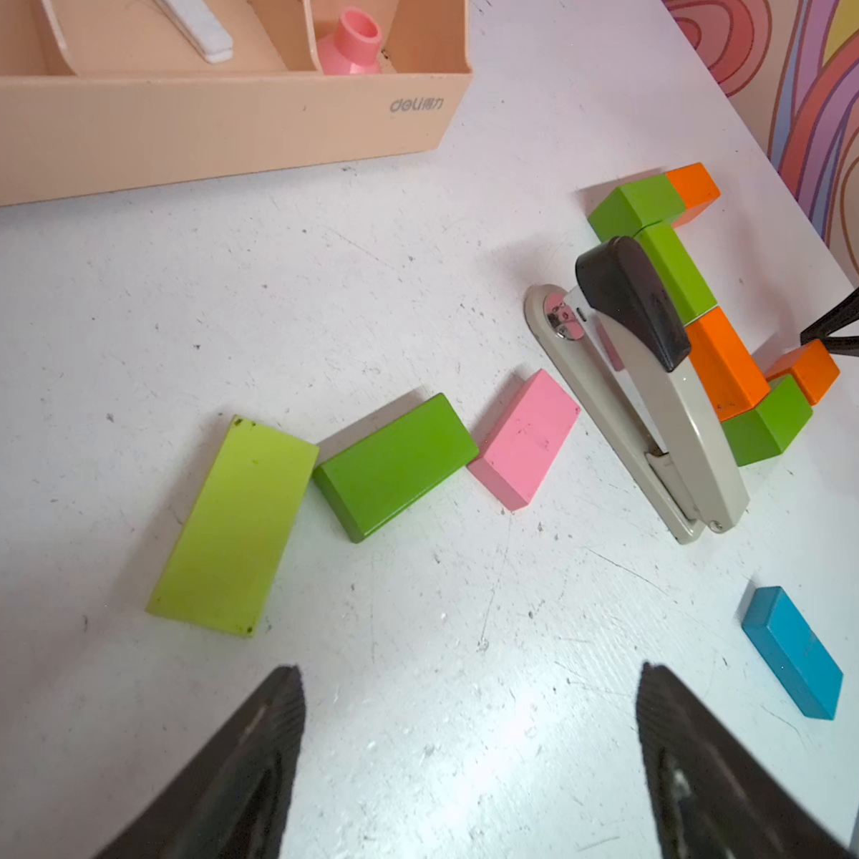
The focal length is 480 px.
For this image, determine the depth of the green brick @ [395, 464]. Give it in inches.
7.0 in.

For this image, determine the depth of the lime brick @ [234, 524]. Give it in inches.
5.8 in.

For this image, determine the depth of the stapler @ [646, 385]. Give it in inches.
9.0 in.

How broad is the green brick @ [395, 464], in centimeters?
2.8 cm.

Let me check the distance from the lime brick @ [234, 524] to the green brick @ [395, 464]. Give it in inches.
2.2 in.

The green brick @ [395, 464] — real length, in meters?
0.059 m.

